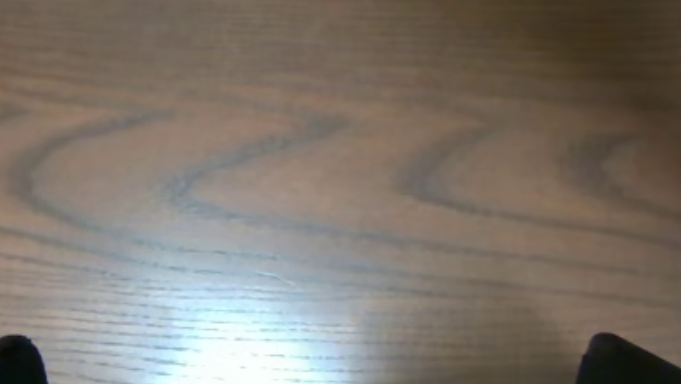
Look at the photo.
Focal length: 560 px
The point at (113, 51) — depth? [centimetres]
Estimated at 32.2 centimetres.
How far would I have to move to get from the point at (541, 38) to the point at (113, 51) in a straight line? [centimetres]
My estimate is 24.8 centimetres.
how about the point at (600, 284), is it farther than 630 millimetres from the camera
No.
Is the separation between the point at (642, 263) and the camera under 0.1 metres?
No.
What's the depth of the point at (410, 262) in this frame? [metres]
0.323 metres, roughly.
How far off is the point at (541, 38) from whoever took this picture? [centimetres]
32.0 centimetres.
